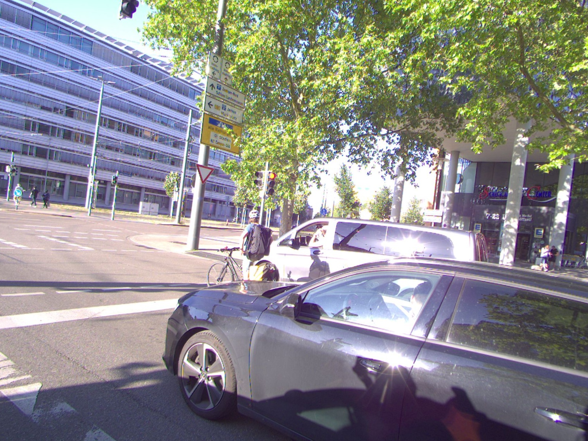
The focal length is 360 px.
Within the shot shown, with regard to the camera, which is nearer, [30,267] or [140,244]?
[30,267]

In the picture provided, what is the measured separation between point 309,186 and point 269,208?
2.30 meters

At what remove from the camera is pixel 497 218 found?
32.7m

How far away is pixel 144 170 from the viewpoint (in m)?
65.4

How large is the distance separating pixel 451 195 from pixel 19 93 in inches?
2230

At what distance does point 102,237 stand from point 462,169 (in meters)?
36.2

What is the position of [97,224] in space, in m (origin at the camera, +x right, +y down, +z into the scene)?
(-11.91, 0.27, 22.66)

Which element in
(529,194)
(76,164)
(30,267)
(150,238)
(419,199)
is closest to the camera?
(30,267)

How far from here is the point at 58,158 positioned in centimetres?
5519

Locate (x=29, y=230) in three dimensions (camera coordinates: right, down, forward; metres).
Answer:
(-10.58, 0.39, 15.11)

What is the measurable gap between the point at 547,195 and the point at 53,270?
3484 centimetres

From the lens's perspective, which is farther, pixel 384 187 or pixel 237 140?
pixel 384 187

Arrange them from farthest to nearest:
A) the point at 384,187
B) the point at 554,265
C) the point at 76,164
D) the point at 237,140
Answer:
1. the point at 76,164
2. the point at 384,187
3. the point at 554,265
4. the point at 237,140

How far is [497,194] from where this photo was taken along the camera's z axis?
33.7 meters

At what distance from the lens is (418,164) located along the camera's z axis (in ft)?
73.0

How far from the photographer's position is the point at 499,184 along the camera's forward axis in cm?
4054

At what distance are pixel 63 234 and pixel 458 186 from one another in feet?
122

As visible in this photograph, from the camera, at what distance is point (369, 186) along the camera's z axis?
161ft

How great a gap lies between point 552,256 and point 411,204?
27824 millimetres

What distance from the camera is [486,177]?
1528 inches

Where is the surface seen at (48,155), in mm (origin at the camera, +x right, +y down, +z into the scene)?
(-35077, -8958, 54021)

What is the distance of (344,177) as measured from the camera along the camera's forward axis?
126 ft

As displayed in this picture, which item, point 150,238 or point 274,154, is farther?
point 150,238
